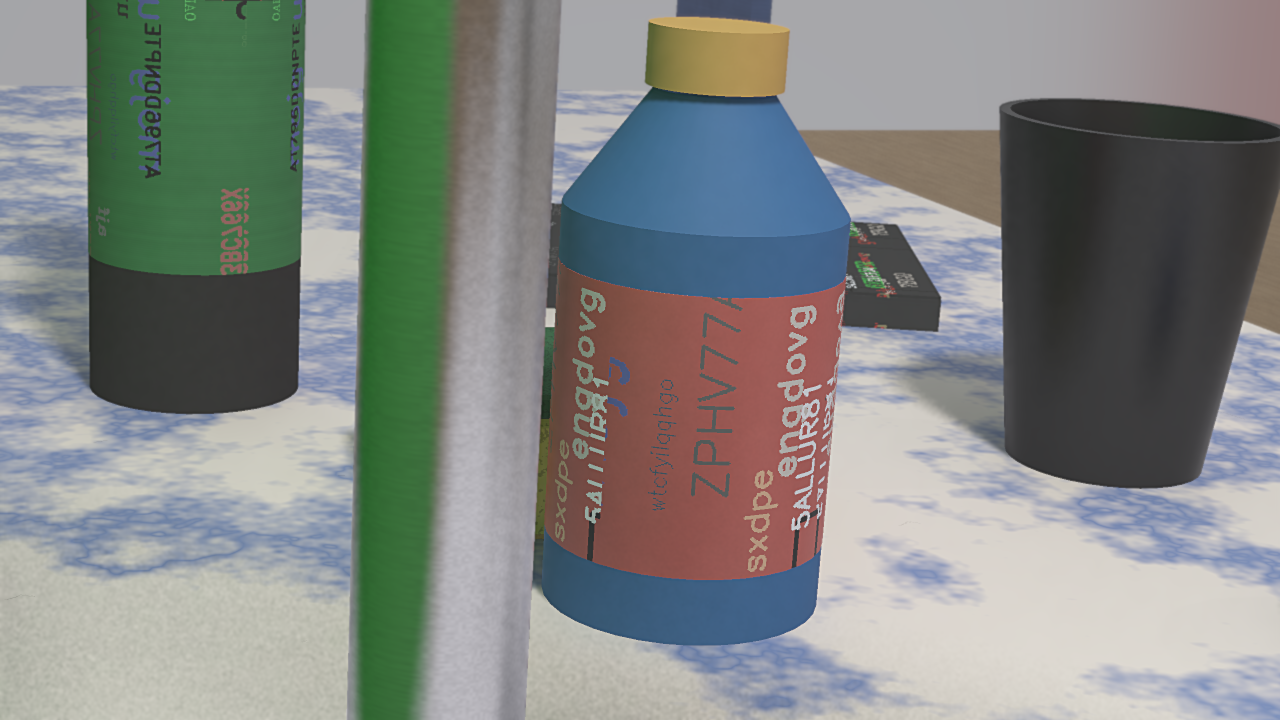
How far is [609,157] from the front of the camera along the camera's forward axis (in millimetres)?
429

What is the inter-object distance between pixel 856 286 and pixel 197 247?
0.259 meters

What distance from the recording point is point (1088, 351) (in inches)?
21.57

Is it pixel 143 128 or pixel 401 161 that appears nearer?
pixel 401 161

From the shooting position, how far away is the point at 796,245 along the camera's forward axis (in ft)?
1.370

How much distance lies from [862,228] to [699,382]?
42.4 centimetres

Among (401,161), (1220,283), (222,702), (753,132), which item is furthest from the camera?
(1220,283)

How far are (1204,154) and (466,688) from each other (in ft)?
1.230

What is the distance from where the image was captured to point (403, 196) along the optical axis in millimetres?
184

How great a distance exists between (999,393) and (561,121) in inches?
21.54

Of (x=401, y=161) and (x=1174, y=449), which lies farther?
(x=1174, y=449)

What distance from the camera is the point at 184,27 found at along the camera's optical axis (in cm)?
54.4

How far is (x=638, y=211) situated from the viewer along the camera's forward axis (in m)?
0.416

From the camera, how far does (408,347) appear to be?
0.188 meters

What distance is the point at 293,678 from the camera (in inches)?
15.98

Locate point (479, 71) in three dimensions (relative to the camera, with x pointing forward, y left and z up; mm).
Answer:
(181, 14, 26)

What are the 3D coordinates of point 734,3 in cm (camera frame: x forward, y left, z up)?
(331.1, -15.3, 57.8)
